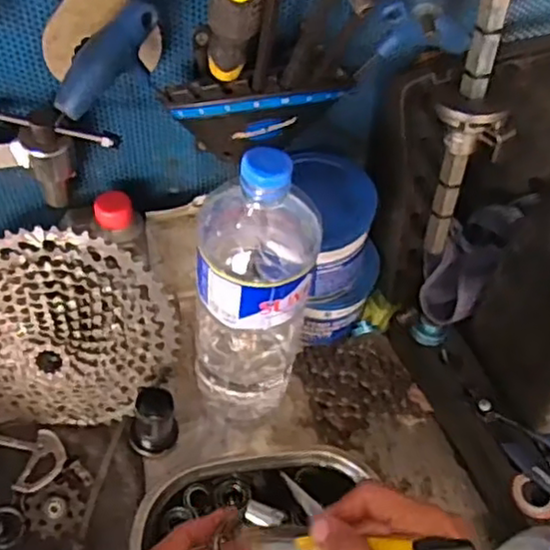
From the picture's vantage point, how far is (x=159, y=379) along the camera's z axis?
1.960ft

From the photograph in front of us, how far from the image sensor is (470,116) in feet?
1.71

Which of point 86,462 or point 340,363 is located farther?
point 340,363

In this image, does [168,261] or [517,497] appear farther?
[168,261]

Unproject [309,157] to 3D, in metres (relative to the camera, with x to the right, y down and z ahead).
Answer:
(0.030, -0.101, 0.580)

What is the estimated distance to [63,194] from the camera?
1.768 ft

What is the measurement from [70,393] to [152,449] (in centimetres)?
9.4

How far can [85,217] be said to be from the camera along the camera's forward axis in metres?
0.56

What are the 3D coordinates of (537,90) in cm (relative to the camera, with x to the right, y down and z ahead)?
(23.4, -16.4, 60.8)

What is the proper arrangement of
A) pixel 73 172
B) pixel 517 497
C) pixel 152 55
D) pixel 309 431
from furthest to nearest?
pixel 309 431
pixel 517 497
pixel 73 172
pixel 152 55

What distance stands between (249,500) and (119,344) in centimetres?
17.6

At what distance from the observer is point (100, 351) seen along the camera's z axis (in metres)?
0.56

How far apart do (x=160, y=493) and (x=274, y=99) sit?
34.1 cm

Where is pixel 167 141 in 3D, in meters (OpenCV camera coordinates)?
(-0.089, -0.110, 0.555)

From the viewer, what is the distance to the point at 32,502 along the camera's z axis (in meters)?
0.58

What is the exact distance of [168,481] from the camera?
22.92 inches

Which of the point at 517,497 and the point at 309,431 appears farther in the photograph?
the point at 309,431

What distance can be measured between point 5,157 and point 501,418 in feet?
1.54

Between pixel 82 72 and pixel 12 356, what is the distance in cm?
26.8

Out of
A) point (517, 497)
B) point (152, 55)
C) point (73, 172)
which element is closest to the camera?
point (152, 55)

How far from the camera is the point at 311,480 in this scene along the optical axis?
0.61 m

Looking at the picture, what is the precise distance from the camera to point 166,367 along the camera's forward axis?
59.6 cm

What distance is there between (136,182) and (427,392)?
13.53 inches
